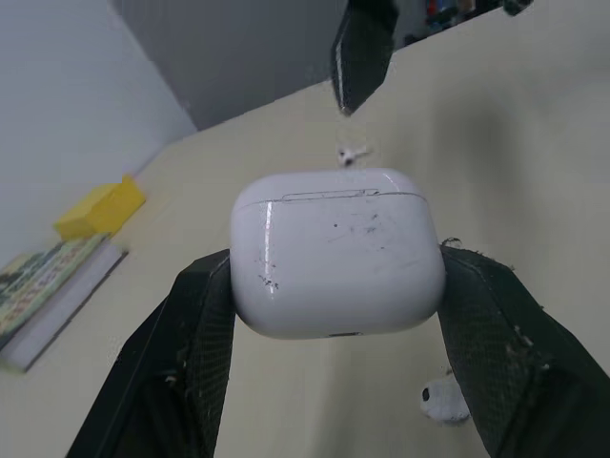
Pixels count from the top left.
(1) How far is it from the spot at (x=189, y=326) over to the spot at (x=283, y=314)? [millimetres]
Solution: Just about 22 mm.
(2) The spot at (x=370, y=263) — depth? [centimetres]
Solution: Roughly 8.1 cm from the viewpoint.
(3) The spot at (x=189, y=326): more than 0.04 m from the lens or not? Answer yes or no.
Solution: Yes
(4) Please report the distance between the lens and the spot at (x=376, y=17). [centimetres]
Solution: The camera is 17.0 cm from the spot at (x=376, y=17).
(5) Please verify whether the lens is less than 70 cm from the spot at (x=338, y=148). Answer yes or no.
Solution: Yes
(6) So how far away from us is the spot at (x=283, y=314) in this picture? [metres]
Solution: 0.081 m from the camera.
